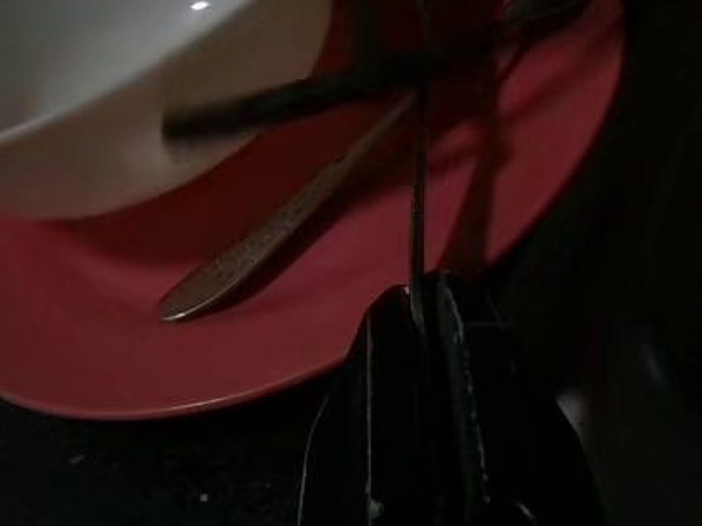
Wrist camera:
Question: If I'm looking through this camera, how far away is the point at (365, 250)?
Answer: Depth: 6.2 inches.

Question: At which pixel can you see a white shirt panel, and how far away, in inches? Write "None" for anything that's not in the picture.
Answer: None

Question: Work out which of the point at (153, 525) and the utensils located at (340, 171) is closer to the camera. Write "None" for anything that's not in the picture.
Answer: That's the point at (153, 525).

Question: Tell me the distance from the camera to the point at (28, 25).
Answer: Maybe 8.6 inches.

